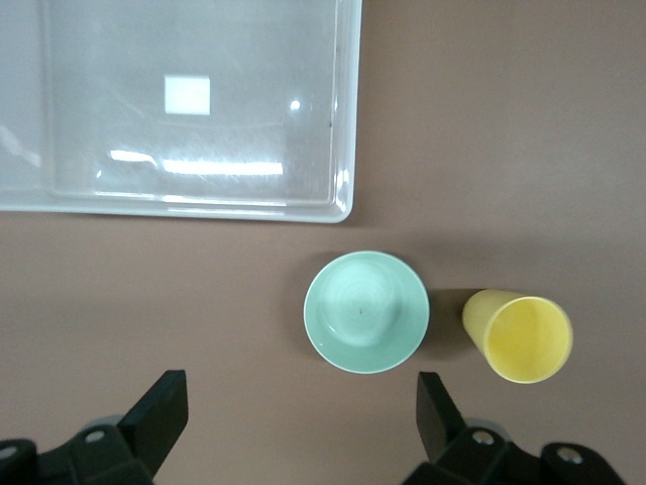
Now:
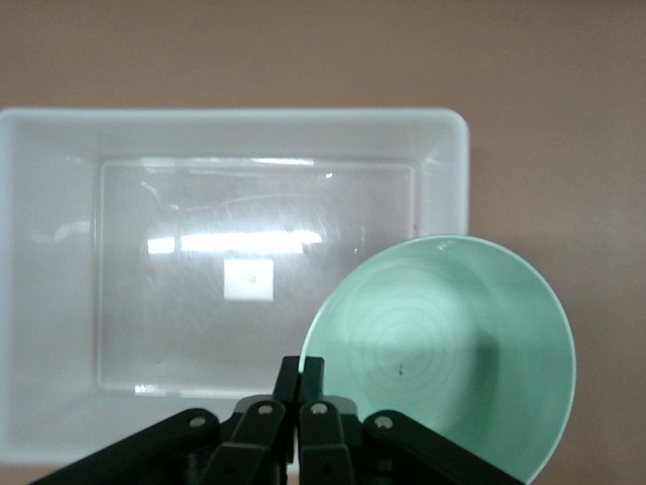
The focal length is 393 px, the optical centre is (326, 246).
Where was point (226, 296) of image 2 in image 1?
[167, 109]
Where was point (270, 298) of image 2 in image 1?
[207, 112]
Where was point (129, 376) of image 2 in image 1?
[80, 182]
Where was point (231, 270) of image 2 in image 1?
[171, 85]
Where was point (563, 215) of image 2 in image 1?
[471, 44]
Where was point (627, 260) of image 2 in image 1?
[524, 87]
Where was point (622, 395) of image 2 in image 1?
[511, 207]
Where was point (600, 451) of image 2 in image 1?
[489, 254]
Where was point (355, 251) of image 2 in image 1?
[284, 70]
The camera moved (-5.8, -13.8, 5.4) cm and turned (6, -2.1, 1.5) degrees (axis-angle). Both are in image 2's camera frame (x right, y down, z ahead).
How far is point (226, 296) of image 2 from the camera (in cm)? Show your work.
Same point in image 1: (167, 109)
Lens distortion: small
With the camera's turn undone = (167, 109) rotated by (-6, 2.1, -1.5) degrees = (185, 159)
Shift in y = 159 - 296 = -137 px
Pixels from centre = 159 - 246 = -87 px
Depth = (focal length · move down - pixels from centre · move ahead) / shift = (393 · (-13.8) - (-87) · 5.4) / (-137) = (-5423.4 - (-469.8)) / (-137) = -4953.6 / (-137) = 36.2 cm
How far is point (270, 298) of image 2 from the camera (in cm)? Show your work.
Same point in image 1: (207, 112)
Lens distortion: small
With the camera's turn undone = (207, 112) rotated by (-6, 2.1, -1.5) degrees = (223, 160)
Shift in y = 160 - 298 = -138 px
Pixels from centre = 160 - 246 = -86 px
Depth = (focal length · move down - pixels from centre · move ahead) / shift = (393 · (-13.8) - (-86) · 5.4) / (-138) = (-5423.4 - (-464.4)) / (-138) = -4959 / (-138) = 35.9 cm
